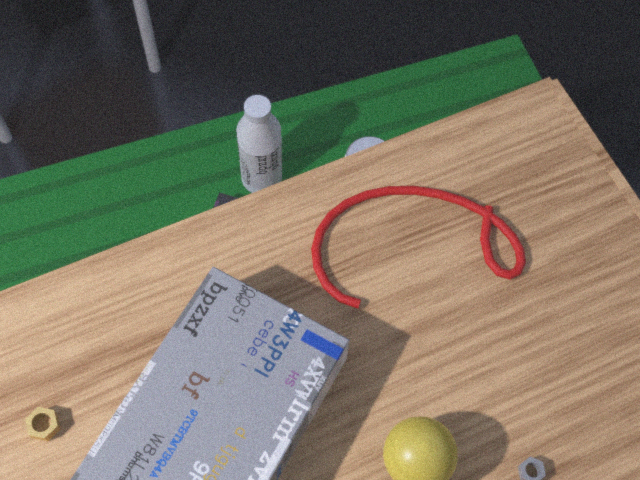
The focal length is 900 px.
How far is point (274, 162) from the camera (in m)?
1.087
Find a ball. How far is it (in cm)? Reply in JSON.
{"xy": [420, 450], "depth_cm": 46.7}
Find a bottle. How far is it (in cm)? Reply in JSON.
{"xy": [259, 145], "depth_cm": 104.1}
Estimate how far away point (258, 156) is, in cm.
106.0
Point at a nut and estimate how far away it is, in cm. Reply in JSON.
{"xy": [36, 417], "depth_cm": 50.3}
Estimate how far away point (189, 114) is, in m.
2.097
